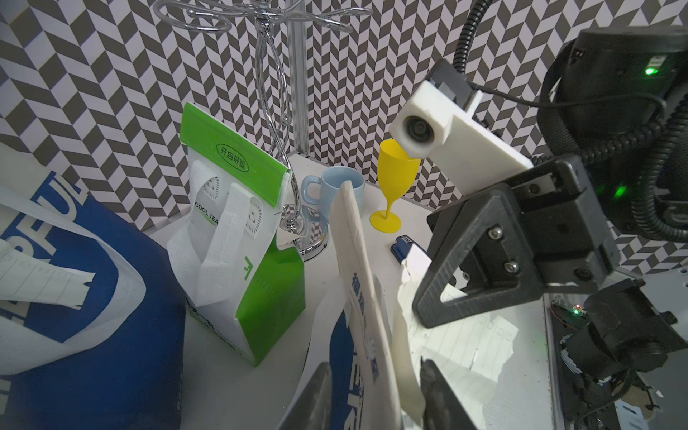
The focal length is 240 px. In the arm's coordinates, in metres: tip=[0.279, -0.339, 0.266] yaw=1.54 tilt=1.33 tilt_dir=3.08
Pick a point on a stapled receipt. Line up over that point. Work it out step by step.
Stapled receipt: pixel (469, 347)
Spot straight below the gripper: (366, 367)
Offset right in the picture ~ 0.062 m
Offset up in the picture ~ 0.024 m
Picture right, in the arm's axes = (cos(yaw), sin(yaw)) = (cos(1.54), sin(1.54)) = (0.031, 1.000)
Picture up, in the arm's axes = (-sin(yaw), cos(yaw)) = (-1.000, 0.031)
Move = offset right * picture right + offset up * picture up = 0.062 * (0.031, 1.000) + 0.024 * (-1.000, 0.031) = (-0.022, 0.063) m
Target = tip + move = (0.279, -0.339) + (-0.022, 0.063) = (0.257, -0.276) m
Distance to move = sqrt((-0.022)**2 + 0.063**2) = 0.067 m
Lined up before moving (within 0.02 m)? 0.067 >= 0.02, so no
